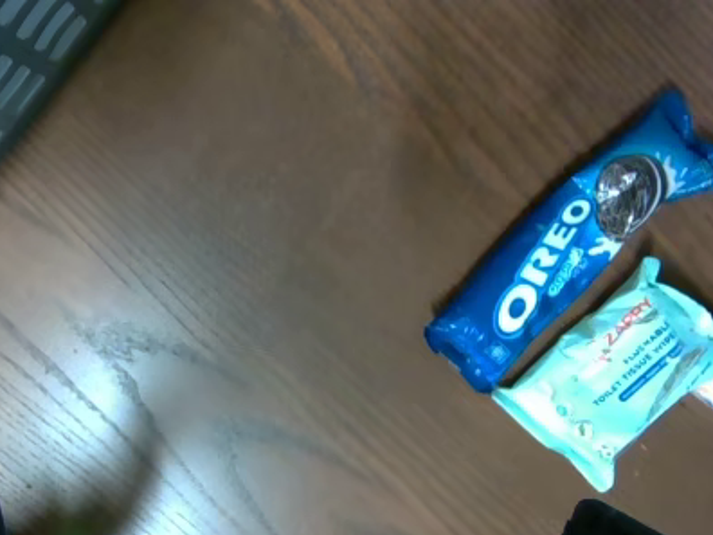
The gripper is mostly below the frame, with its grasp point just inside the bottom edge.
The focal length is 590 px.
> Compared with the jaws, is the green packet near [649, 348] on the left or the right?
right
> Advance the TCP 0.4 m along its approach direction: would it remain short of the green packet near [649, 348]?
no
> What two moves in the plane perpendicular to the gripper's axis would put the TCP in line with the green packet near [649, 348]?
0.205 m to the right, 0.081 m down
